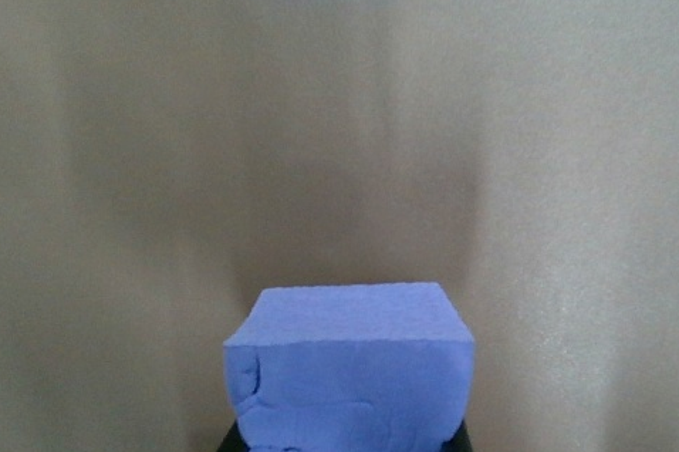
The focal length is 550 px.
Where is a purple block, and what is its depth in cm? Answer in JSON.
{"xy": [348, 377], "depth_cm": 13.0}
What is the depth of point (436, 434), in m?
0.135
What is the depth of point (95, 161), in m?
0.199
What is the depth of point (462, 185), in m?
0.190
